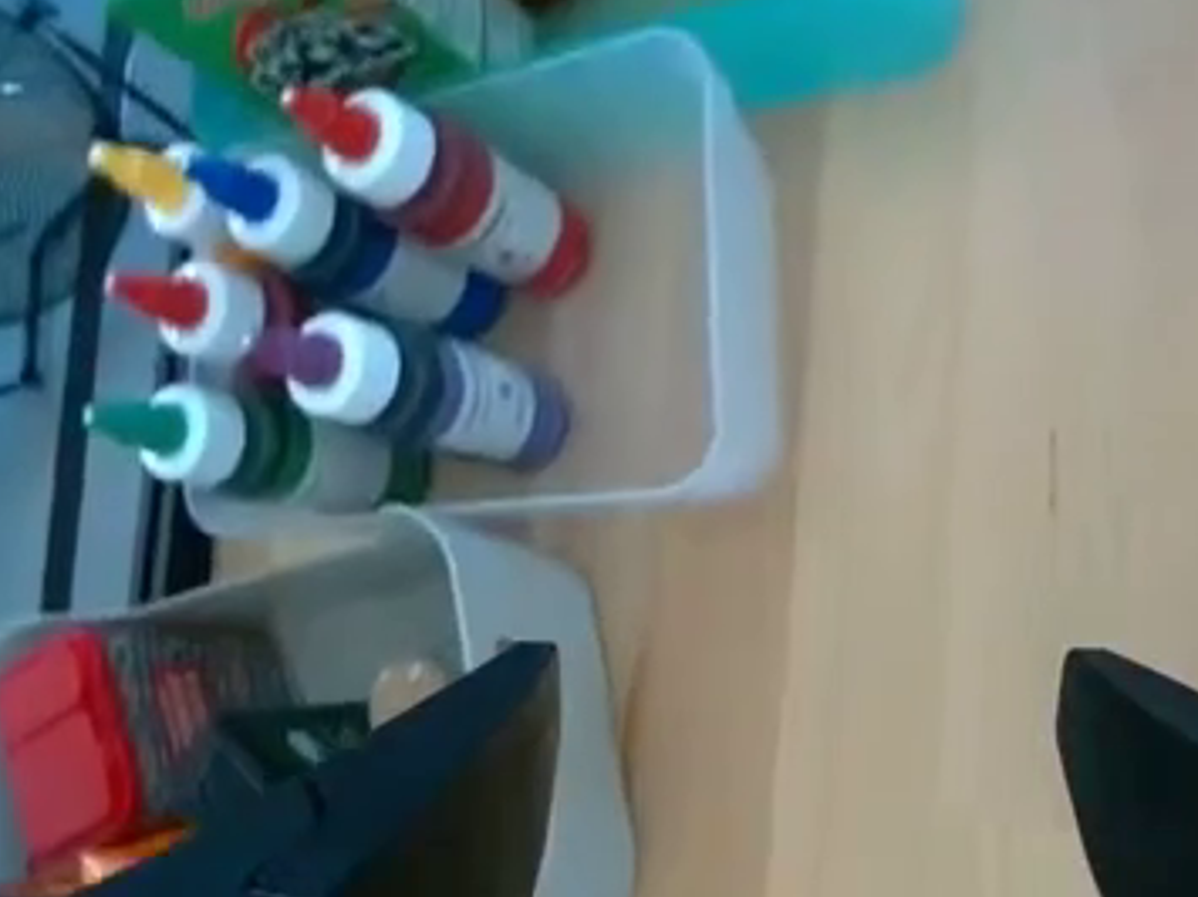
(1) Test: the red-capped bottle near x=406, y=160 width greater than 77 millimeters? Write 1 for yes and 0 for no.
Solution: 0
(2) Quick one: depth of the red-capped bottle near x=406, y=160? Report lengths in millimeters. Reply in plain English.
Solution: Roughly 288 millimeters.
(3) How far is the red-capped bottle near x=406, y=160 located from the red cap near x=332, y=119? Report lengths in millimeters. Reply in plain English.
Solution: approx 21 millimeters
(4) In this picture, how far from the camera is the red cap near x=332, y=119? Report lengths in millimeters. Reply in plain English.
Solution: It's roughly 275 millimeters from the lens.
